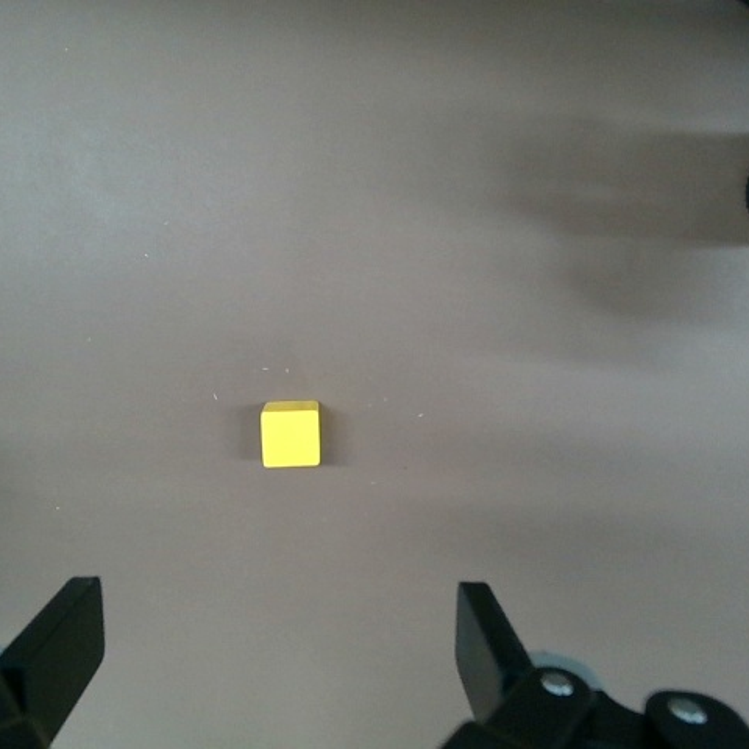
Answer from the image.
Q: Project the fingertip-to-yellow block vector onto the approach axis: how long is it? (Unit: m) Roughly is fine. Answer in a sentence.
A: The approach depth from the fingertips to the yellow block is about 0.35m.
